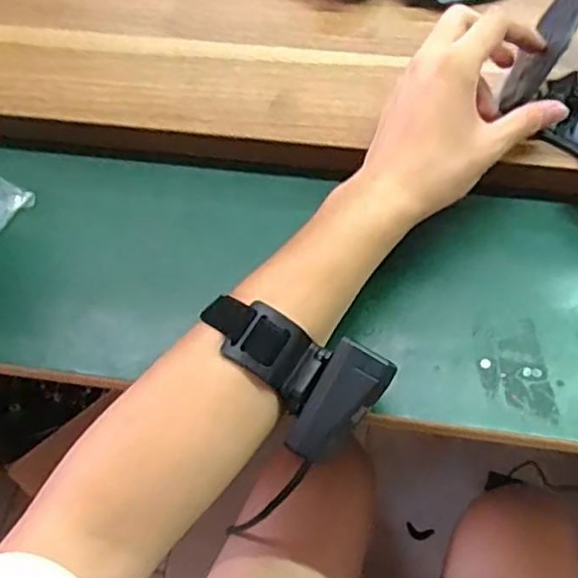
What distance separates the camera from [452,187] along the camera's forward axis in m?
0.40

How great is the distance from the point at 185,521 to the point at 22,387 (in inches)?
32.25

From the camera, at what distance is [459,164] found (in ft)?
1.29

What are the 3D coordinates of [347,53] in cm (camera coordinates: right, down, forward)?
(4.7, -17.8, 52.0)

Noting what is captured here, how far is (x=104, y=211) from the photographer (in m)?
0.48

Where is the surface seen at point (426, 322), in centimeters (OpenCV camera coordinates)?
(9.0, 2.3, 41.4)

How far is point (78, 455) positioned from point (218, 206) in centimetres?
20.2

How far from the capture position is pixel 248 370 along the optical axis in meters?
0.35

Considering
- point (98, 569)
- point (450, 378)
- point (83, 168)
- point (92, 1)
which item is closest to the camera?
point (98, 569)

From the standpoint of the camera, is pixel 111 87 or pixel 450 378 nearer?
pixel 450 378

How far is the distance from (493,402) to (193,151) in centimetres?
26.8

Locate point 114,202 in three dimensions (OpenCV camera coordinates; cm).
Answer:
(-12.0, -5.8, 47.8)

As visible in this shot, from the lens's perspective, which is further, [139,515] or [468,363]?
[468,363]

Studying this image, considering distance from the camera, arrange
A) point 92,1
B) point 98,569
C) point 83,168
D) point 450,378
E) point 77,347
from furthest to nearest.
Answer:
point 92,1, point 83,168, point 77,347, point 450,378, point 98,569

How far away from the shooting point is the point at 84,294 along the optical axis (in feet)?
1.51

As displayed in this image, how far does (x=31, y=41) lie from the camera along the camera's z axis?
0.55 metres

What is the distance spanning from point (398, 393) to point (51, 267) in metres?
0.26

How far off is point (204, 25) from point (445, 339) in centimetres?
32.4

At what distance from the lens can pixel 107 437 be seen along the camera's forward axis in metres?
0.34

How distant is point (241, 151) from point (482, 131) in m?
0.17

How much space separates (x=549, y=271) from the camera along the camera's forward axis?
0.43 meters

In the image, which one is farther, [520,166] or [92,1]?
[92,1]

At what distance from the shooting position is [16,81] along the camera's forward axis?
0.52 metres
